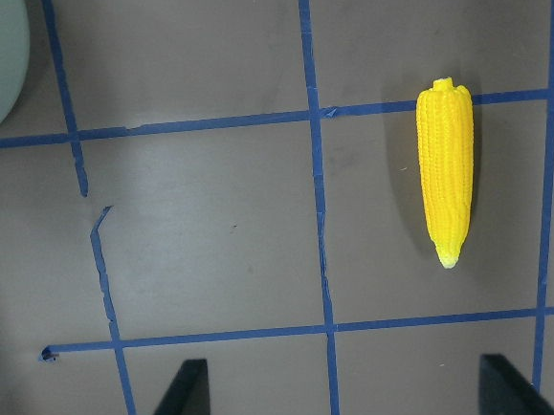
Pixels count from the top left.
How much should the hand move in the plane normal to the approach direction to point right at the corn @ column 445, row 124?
Right: 0.109 m; up: 0.106 m
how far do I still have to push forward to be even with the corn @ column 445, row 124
0.253 m
